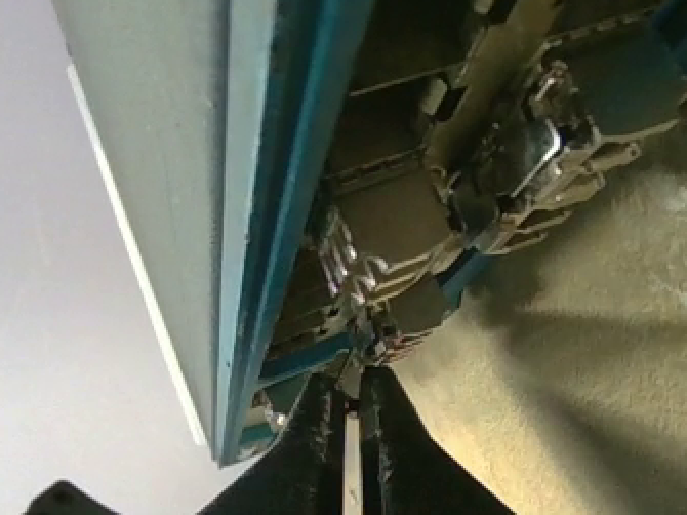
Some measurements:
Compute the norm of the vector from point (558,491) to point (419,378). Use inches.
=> 2.4 in
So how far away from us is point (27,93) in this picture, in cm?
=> 80.5 cm
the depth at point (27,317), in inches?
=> 31.5 in
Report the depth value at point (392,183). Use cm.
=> 7.3 cm
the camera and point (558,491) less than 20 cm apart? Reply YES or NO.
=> YES
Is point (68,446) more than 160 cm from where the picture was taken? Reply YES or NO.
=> NO
